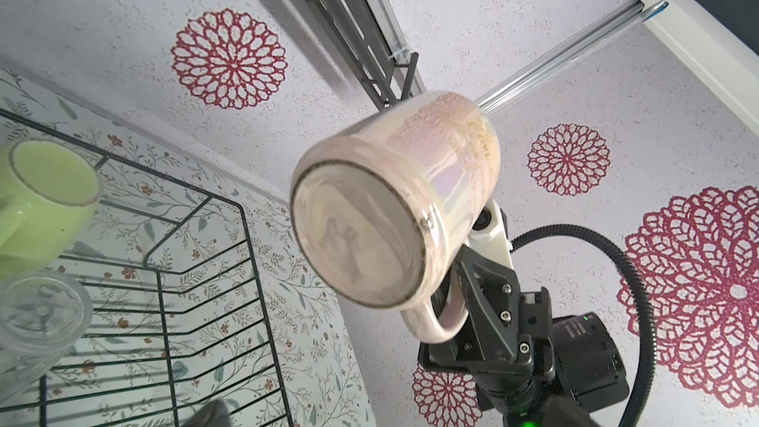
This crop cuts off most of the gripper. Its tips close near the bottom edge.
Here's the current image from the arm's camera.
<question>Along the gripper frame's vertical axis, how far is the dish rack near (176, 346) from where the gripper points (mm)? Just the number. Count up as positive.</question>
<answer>-211</answer>
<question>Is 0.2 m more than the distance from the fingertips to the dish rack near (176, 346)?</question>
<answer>No.</answer>
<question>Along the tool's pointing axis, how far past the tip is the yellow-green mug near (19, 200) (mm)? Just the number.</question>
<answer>140</answer>
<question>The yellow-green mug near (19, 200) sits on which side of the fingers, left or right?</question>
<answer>left</answer>
